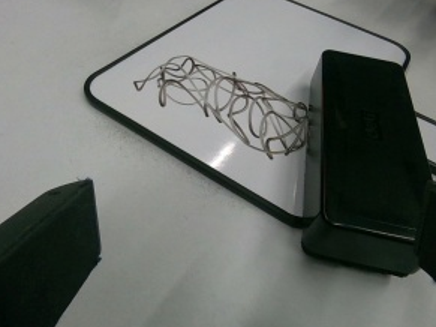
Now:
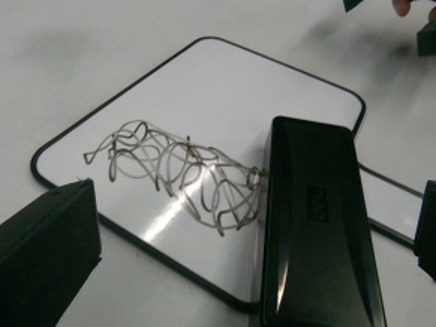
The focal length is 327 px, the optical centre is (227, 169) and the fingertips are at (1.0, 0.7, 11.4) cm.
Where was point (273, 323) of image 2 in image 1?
[335, 219]
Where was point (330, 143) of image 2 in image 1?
[381, 75]
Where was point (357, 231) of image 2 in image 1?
[411, 150]
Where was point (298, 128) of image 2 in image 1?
[348, 61]
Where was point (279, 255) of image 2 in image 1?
[336, 164]
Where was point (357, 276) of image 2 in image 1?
[413, 186]
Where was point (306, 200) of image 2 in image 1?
[359, 122]
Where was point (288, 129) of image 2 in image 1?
[338, 61]
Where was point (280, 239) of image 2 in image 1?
[337, 151]
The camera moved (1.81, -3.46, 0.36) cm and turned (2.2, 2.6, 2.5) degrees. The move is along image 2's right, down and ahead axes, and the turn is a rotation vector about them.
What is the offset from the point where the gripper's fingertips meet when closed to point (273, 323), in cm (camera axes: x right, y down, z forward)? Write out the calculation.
Match in image 1: (335, 219)
Lens distortion: small
Without the rotation = (335, 219) rotated by (-2.2, -2.6, -2.5) degrees = (322, 227)
Shift in y = 227 - 323 = -96 px
Pixels from centre = 227 - 169 = 58 px
Depth = (focal length * move down - pixels from centre * move ahead) / shift = (327 * (-3.46) - 58 * 0.36) / (-96) = (-1131.42 - 20.88) / (-96) = -1152.3 / (-96) = 12.0 cm
Right of the camera = (x - centre x) * depth / focal length = (273 - 227) * 12.0 / 327 = 1.7 cm
Down from the camera = (y - centre y) * depth / focal length = (323 - 169) * 12.0 / 327 = 5.7 cm
Offset = (right, down, depth) - fingertips = (1.7, 5.7, 12.0) - (1.0, 0.7, 11.4) = (0.7, 5.0, 0.6) cm
Between the fingers? no
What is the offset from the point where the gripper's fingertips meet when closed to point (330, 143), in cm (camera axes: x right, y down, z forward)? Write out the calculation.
Match in image 1: (381, 75)
Lens distortion: small
Without the rotation = (381, 75) rotated by (-2.2, -2.6, -2.5) degrees = (358, 84)
Shift in y = 84 - 143 = -59 px
Pixels from centre = 84 - 169 = -85 px
Depth = (focal length * move down - pixels from centre * move ahead) / shift = (327 * (-3.46) - (-85) * 0.36) / (-59) = (-1131.42 - (-30.6)) / (-59) = -1100.82 / (-59) = 18.7 cm
Right of the camera = (x - centre x) * depth / focal length = (330 - 227) * 18.7 / 327 = 5.9 cm
Down from the camera = (y - centre y) * depth / focal length = (143 - 169) * 18.7 / 327 = -1.5 cm
Offset = (right, down, depth) - fingertips = (5.9, -1.5, 18.7) - (1.0, 0.7, 11.4) = (4.9, -2.2, 7.3) cm
Between the fingers? no
